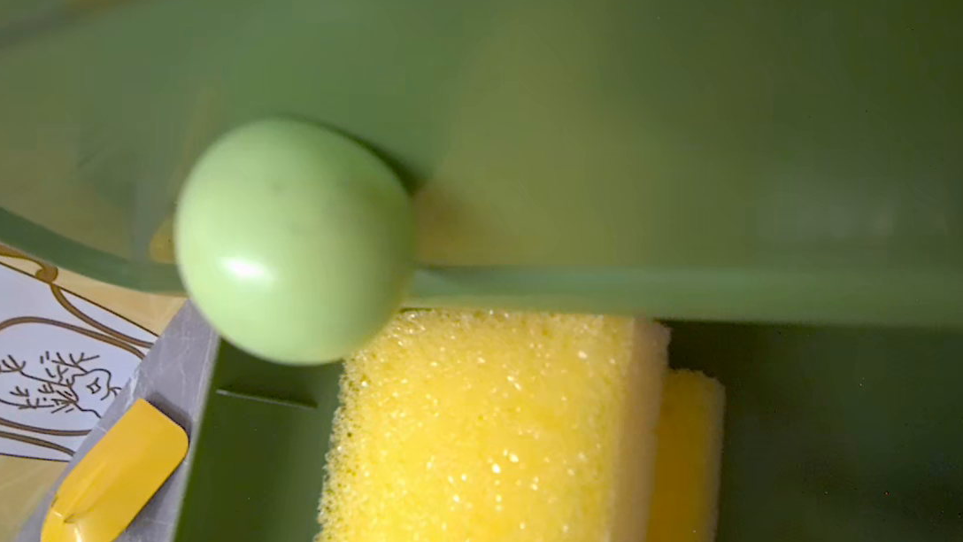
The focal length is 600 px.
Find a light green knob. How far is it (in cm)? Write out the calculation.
Location: (293, 239)
Edge pixels: (244, 348), (342, 134)
Span in the image = sqrt((342 - 244)**2 + (348 - 134)**2) = 235 px
Actual span ~ 2.2 cm
Depth = focal length * actual span / span in the image = 600 * 2.2 / 235 = 5.6 cm
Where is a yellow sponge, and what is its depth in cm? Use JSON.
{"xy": [470, 528], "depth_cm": 10.8}
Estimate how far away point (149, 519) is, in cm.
34.6
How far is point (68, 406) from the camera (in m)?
0.452
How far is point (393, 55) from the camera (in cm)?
4.9
